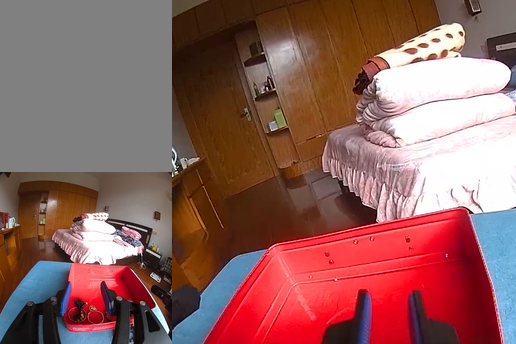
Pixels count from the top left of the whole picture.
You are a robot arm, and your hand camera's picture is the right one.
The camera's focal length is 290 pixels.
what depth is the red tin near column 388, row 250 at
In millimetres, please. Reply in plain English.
From the lens, the red tin near column 388, row 250 is about 324 mm away.
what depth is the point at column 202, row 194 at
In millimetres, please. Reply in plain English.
From the lens, the point at column 202, row 194 is about 2086 mm away.
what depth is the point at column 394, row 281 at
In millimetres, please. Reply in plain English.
From the lens, the point at column 394, row 281 is about 313 mm away.
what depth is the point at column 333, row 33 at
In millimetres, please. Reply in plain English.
From the lens, the point at column 333, row 33 is about 3262 mm away.
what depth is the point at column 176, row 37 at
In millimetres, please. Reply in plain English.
From the lens, the point at column 176, row 37 is about 2848 mm away.
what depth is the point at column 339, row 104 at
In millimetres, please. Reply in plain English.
From the lens, the point at column 339, row 104 is about 3451 mm away.
